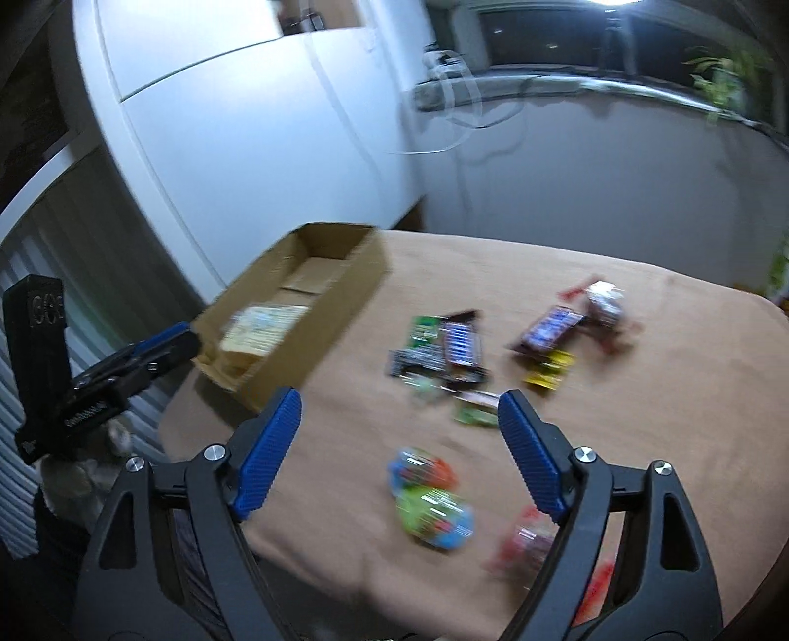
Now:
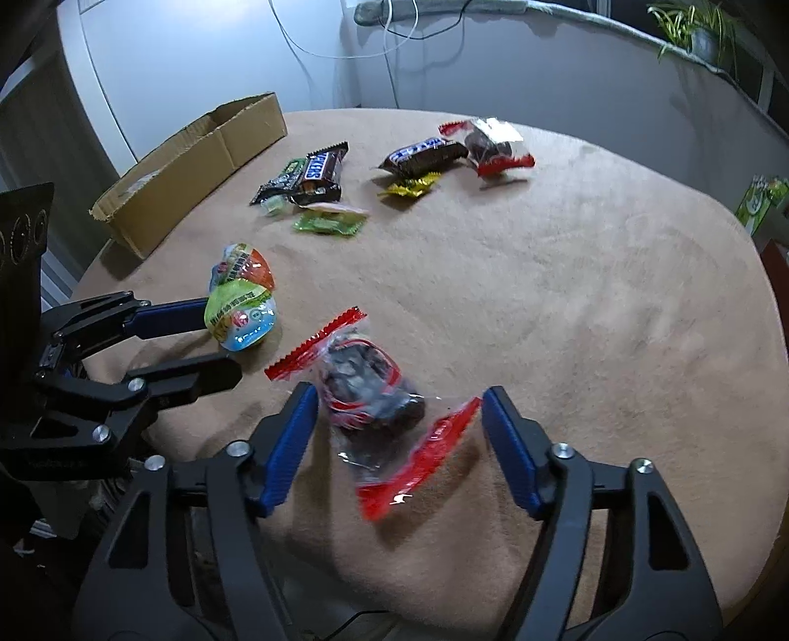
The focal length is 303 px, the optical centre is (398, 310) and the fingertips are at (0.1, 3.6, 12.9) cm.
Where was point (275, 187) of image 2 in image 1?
[419, 364]
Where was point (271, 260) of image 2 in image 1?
[448, 457]
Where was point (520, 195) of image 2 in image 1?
[633, 364]
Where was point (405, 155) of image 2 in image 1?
[541, 338]
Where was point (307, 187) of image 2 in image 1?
[457, 371]
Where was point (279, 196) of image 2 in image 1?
[427, 378]
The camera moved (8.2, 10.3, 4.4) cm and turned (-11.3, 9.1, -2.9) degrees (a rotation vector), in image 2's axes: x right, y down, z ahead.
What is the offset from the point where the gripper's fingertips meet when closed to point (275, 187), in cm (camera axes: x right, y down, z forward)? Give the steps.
In image 1: (419, 364)
Lens distortion: too large to triangulate
Estimated depth ≈ 23.4 cm
Right of the camera ≈ -10.8 cm
Down from the camera ≈ -10.8 cm
From the fingertips = (right, down, depth) − fingertips = (-10.8, -10.8, 23.4) − (0.1, 3.6, 12.9) = (-10.9, -14.4, 10.5) cm
Between the fingers? no
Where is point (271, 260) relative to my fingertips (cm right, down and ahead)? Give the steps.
In image 1: (448, 457)
Lens distortion: too large to triangulate
Estimated depth ≈ 19.2 cm
Right of the camera ≈ -8.6 cm
Down from the camera ≈ -3.5 cm
From the fingertips = (right, down, depth) − fingertips = (-8.6, -3.5, 19.2) − (0.1, 3.6, 12.9) = (-8.7, -7.1, 6.3) cm
Between the fingers? no
